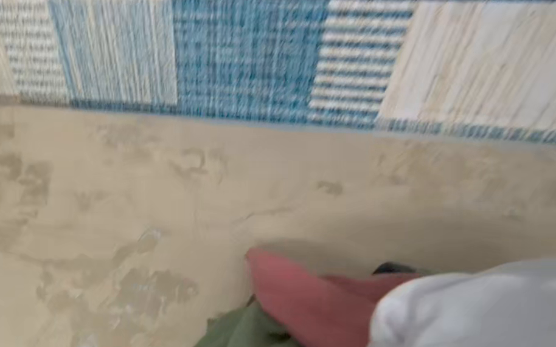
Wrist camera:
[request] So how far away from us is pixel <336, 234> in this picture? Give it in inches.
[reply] 14.0 in.
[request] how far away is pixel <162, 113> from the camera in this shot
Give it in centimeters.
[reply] 46.5 cm.
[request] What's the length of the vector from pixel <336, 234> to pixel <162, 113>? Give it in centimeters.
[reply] 23.7 cm.
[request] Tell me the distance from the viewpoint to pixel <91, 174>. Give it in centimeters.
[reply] 36.5 cm.
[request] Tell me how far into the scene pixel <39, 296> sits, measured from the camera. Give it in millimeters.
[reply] 277 mm.
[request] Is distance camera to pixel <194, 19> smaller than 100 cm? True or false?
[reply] True.
